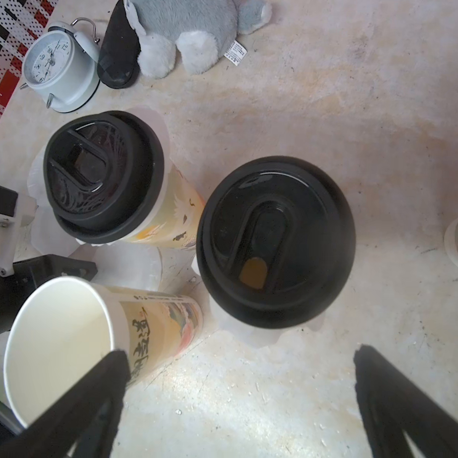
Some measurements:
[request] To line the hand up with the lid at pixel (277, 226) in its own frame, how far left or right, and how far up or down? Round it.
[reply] 2 cm to the right; 3 cm up
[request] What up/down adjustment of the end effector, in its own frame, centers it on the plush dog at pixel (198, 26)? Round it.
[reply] 16 cm up
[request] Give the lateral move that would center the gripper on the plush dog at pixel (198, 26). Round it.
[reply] 6 cm to the left
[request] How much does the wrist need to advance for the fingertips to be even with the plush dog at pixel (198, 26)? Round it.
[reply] 36 cm
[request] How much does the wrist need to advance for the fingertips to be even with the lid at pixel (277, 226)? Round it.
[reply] 6 cm
